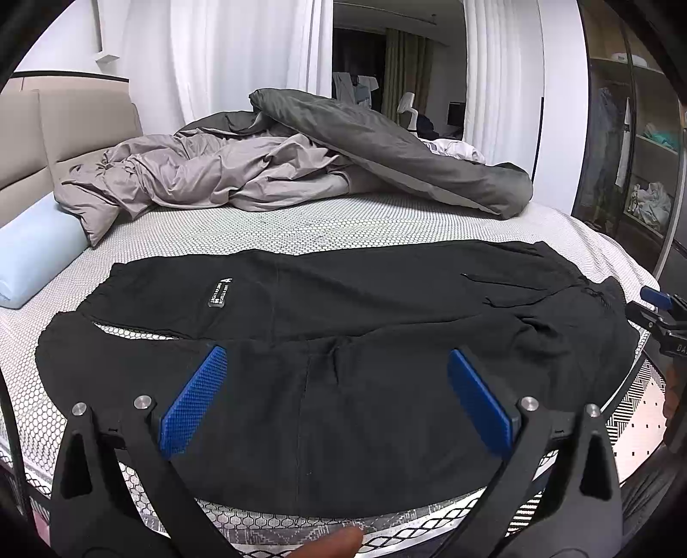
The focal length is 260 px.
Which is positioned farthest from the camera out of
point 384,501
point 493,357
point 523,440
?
point 493,357

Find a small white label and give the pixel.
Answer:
[220, 292]

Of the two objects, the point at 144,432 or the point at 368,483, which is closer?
the point at 144,432

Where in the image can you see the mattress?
(301,223)

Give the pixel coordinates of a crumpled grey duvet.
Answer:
[301,159]

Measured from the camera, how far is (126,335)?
0.889 ft

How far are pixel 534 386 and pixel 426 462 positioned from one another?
0.175 m

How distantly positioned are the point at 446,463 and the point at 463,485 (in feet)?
0.093

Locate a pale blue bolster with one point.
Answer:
(34,253)

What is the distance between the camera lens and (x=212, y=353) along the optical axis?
4.03 inches

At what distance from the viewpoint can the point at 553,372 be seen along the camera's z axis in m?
0.247

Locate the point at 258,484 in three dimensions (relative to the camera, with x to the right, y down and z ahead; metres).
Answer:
(-0.062, 0.160, 0.153)

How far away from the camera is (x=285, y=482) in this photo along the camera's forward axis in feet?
0.518

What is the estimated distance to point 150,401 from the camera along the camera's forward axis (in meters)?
0.064

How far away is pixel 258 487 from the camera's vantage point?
15.1cm

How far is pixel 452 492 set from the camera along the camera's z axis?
0.493ft

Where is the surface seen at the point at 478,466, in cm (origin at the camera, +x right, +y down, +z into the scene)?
(12.4, 16.8, 16.8)

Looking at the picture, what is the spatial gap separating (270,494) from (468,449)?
6.88 inches

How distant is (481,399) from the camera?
7.5 cm

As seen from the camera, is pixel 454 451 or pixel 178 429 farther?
pixel 454 451

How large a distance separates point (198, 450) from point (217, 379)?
140mm
